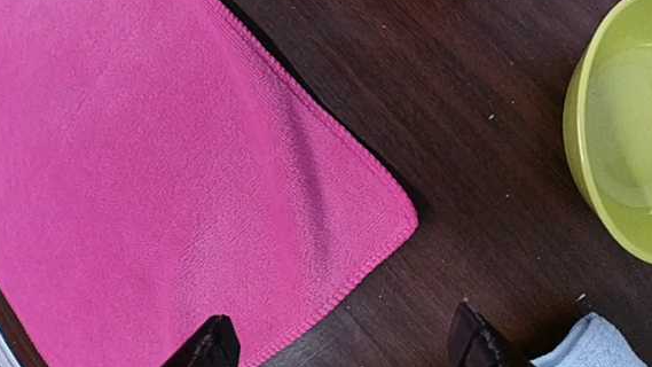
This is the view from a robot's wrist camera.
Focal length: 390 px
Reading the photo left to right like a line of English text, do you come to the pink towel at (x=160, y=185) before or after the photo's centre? before
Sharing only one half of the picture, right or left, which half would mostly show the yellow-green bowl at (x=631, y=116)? right
